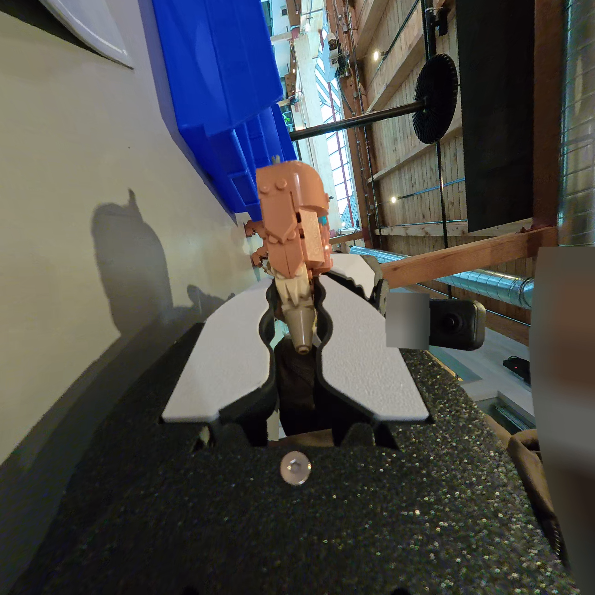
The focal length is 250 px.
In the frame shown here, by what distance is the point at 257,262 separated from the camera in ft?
1.611

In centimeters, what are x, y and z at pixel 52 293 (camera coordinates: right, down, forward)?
(-7.8, -0.1, 7.9)

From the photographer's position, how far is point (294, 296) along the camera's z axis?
12.0 centimetres

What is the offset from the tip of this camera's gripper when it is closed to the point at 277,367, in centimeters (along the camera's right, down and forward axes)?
(-3.0, 11.7, 24.1)

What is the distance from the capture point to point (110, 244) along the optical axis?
0.109 metres

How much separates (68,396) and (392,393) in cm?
9.6

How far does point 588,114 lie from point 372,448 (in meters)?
2.259

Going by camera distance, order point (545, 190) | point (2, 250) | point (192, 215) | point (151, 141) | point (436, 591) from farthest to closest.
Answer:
point (545, 190)
point (192, 215)
point (151, 141)
point (2, 250)
point (436, 591)

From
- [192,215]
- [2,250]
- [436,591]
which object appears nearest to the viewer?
[436,591]

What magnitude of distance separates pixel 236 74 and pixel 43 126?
199 millimetres

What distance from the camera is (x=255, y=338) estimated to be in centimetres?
8.7

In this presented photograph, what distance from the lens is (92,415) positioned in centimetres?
8.3

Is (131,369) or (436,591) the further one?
(131,369)

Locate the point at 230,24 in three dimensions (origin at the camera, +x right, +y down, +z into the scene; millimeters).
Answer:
(-62, -252, 231)

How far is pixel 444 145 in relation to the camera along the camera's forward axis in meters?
3.495

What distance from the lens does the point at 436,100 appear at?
1357 mm

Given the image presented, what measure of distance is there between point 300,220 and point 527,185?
104.04 inches

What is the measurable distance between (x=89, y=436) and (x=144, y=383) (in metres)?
0.032

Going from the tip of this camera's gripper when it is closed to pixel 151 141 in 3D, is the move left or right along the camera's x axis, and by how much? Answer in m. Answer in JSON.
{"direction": "left", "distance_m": 0.101}

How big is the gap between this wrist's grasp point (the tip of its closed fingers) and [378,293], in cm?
11.5

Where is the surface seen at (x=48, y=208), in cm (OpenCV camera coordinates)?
(-8.4, -3.0, 8.4)

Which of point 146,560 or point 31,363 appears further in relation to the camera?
point 31,363

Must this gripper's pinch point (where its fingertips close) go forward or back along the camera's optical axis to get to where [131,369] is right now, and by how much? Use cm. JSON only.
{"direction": "back", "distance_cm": 4.0}

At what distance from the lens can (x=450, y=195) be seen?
367.4cm

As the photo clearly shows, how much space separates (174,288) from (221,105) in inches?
7.16

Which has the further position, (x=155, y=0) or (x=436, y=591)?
(x=155, y=0)

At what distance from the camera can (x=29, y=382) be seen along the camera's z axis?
6.7cm
